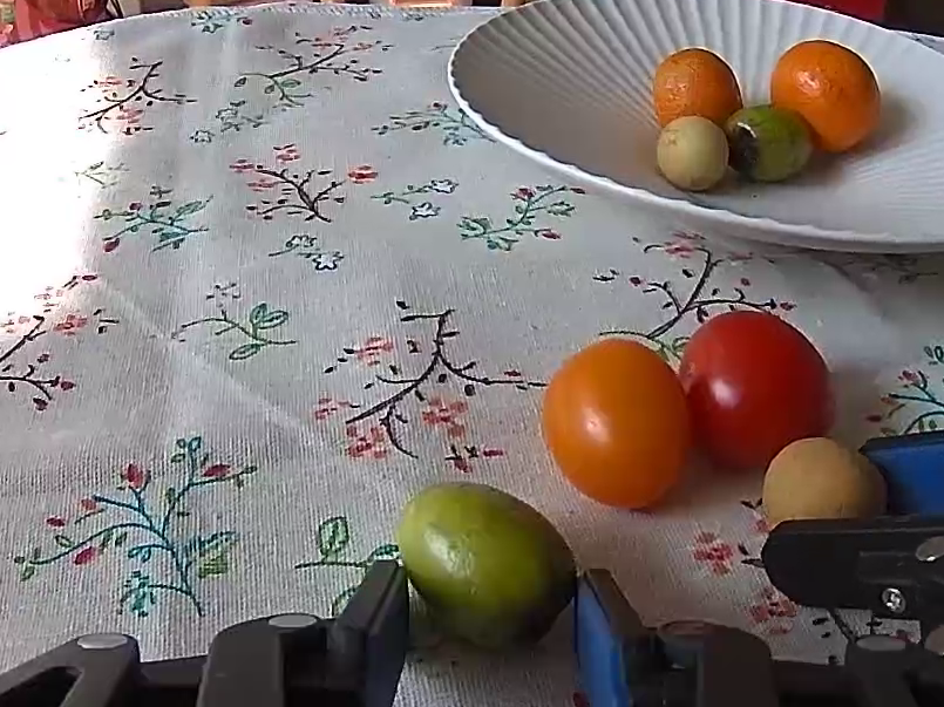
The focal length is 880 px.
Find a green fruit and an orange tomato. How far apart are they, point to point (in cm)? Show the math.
Green fruit: at (493, 570), depth ≈ 14.7 cm
Orange tomato: at (617, 422), depth ≈ 18.1 cm
Difference across the image ≈ 3.5 cm
Depth difference = 18.1 - 14.7 = 3.4 cm
Total distance = √(difference across the image² + depth difference²) = √(3.5² + 3.4²) = 4.9 cm
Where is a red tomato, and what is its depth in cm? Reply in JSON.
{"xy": [760, 391], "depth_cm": 18.7}
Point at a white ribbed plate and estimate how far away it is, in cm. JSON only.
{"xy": [551, 79], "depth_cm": 30.8}
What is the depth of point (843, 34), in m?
0.334
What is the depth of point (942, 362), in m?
0.227
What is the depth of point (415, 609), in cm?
16.7
